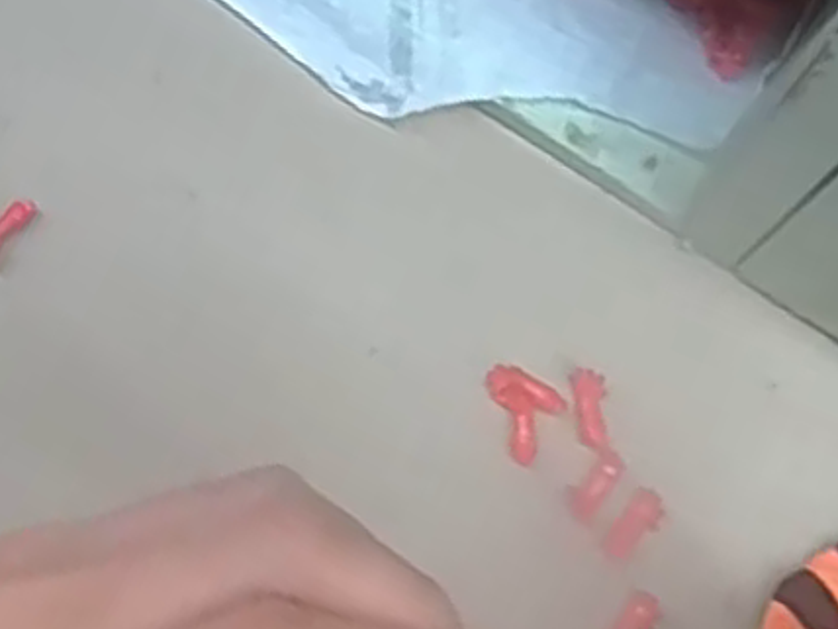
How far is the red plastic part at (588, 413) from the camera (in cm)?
38.0
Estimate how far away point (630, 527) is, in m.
0.371
